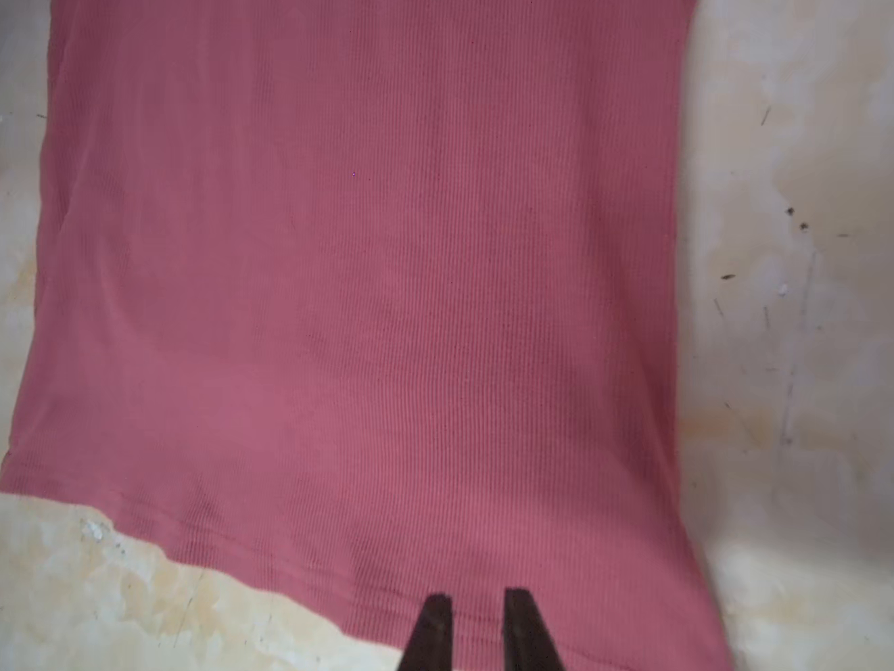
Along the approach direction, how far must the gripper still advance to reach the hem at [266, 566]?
0.086m.
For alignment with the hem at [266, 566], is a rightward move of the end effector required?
No.
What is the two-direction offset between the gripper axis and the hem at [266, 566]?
Left: 0.093m; down: 0.080m.
